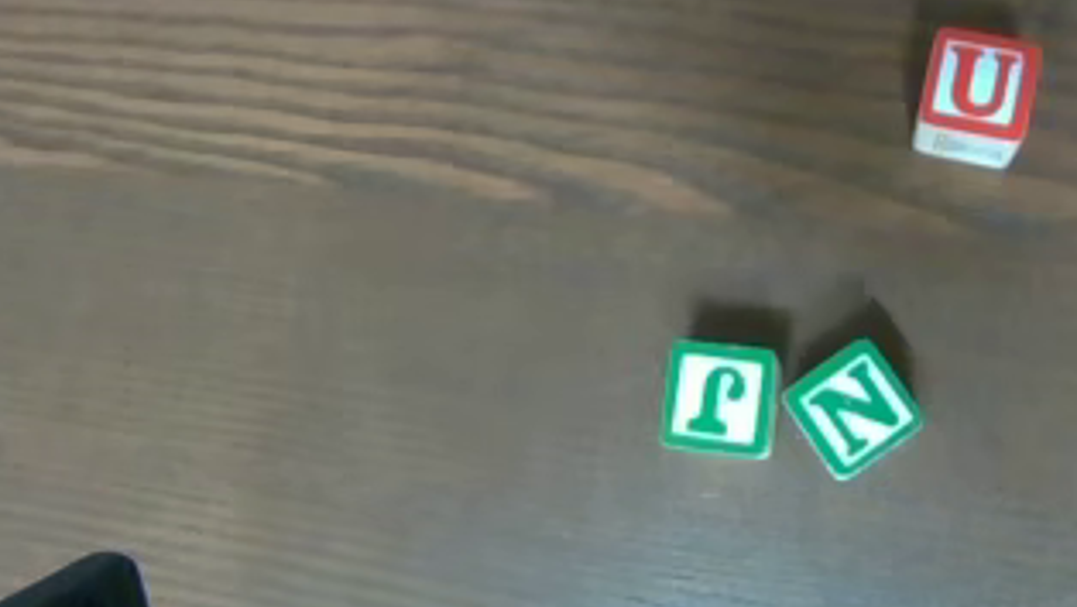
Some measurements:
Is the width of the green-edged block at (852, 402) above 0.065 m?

nope

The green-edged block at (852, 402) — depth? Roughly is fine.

0.31 m

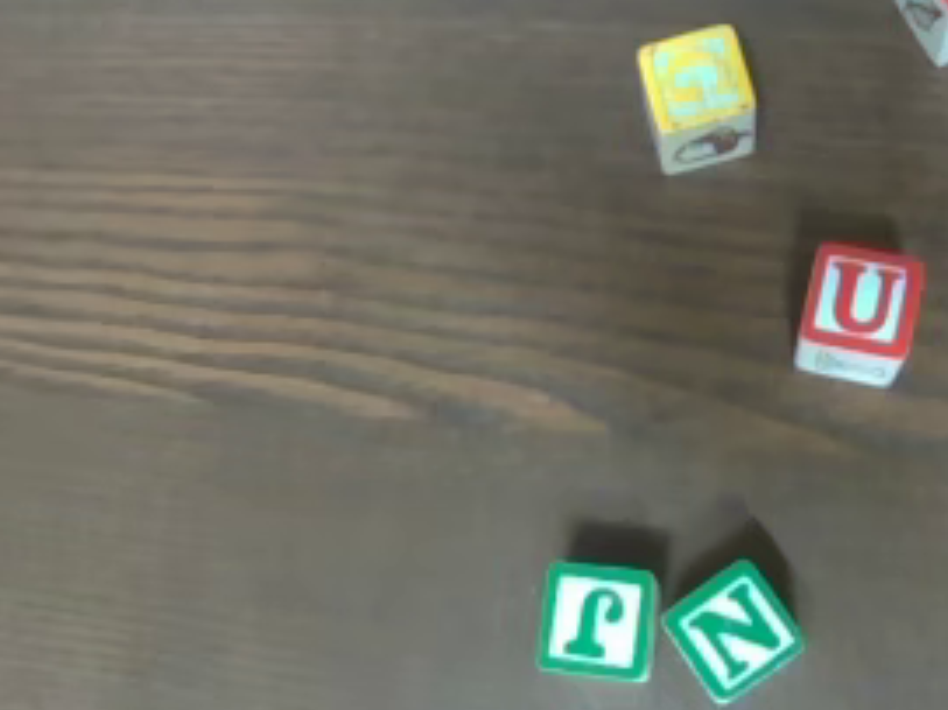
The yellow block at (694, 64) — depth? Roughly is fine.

0.34 m

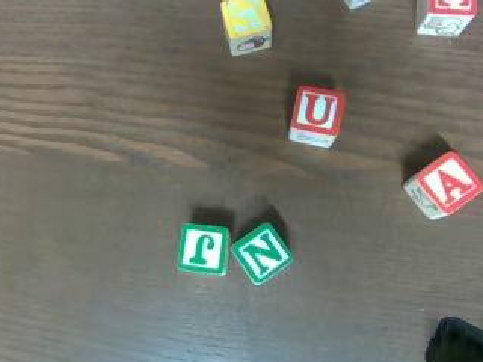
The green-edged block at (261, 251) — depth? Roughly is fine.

0.31 m

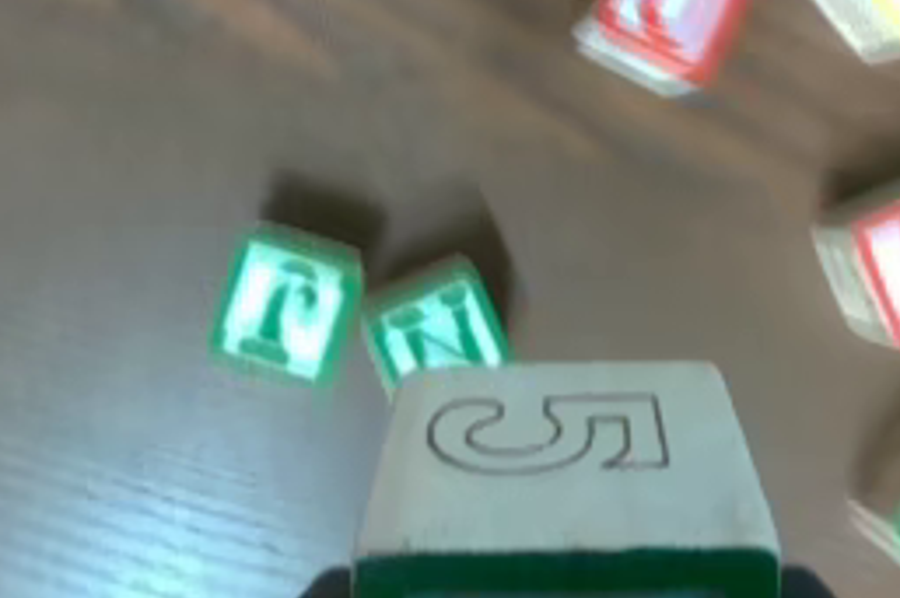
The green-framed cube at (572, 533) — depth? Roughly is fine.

0.08 m

